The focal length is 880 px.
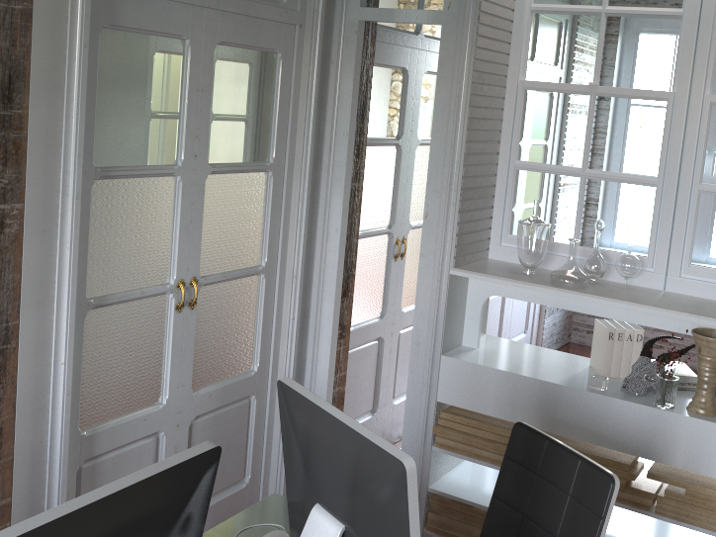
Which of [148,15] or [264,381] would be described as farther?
[264,381]

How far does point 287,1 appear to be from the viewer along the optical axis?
10.9 ft

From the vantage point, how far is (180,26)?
2.88 m

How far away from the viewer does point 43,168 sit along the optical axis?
2486 millimetres

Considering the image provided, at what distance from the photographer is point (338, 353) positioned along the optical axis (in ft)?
12.8

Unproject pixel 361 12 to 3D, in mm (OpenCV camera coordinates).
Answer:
(13, -1026, 3449)

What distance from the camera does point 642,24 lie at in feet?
10.6

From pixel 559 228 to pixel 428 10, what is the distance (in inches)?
40.0

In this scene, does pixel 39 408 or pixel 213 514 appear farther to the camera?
pixel 213 514

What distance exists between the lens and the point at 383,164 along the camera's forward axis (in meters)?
4.19

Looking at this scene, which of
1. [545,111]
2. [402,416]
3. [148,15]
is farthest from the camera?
[402,416]

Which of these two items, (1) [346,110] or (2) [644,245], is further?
(1) [346,110]

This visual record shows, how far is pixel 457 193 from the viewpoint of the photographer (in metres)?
3.33

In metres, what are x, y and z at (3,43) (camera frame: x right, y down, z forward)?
(-0.93, -0.59, 2.30)

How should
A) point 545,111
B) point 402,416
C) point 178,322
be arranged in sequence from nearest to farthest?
1. point 178,322
2. point 545,111
3. point 402,416

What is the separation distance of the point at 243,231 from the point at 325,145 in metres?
0.52

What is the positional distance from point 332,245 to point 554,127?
1.03 metres

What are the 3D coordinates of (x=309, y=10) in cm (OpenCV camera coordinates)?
(-19, -102, 341)

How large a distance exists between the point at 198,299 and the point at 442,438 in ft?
3.61

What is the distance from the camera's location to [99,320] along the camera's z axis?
2859mm

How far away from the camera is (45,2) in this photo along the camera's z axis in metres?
2.38

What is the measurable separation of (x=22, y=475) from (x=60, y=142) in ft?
3.17

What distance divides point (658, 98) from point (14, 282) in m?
2.30
